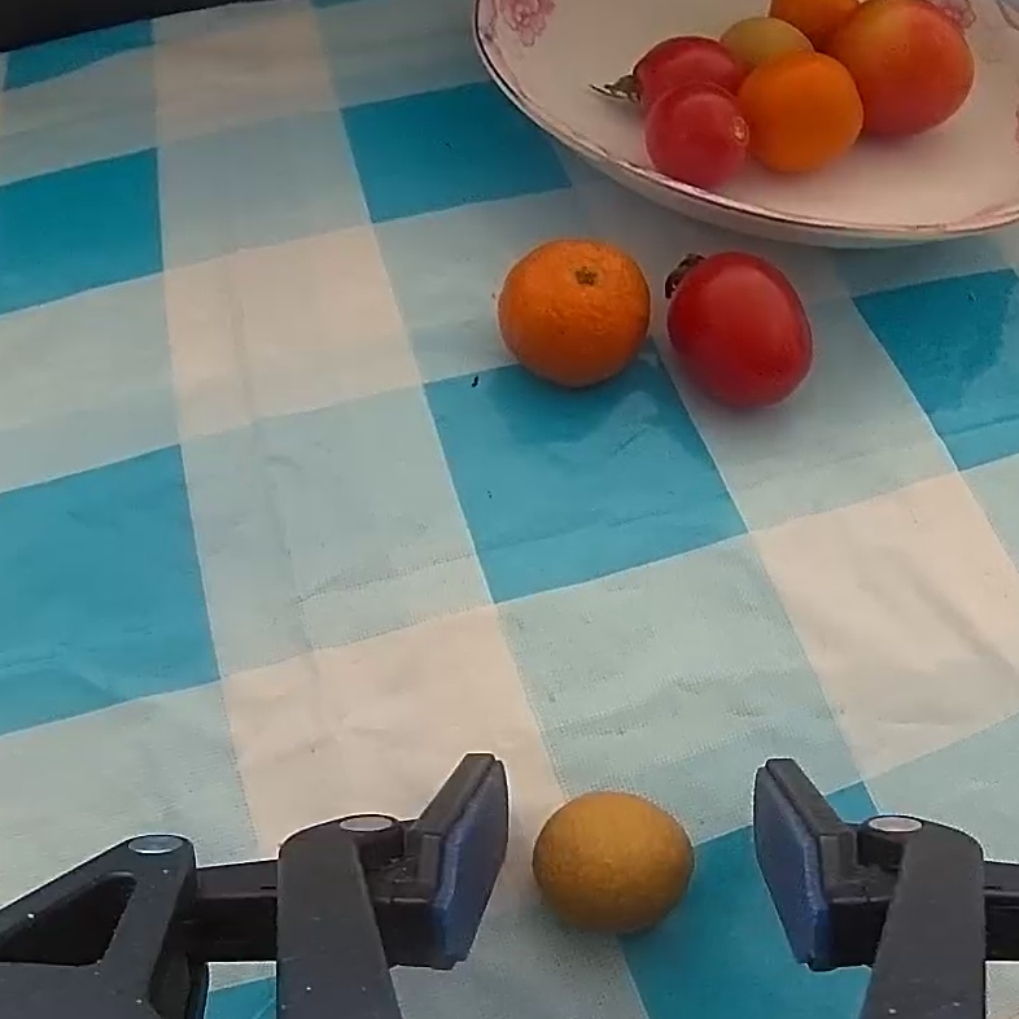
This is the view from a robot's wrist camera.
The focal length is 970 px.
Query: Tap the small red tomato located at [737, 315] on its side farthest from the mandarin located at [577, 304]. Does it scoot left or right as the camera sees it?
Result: left
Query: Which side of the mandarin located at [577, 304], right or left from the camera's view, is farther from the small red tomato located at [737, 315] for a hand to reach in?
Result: left
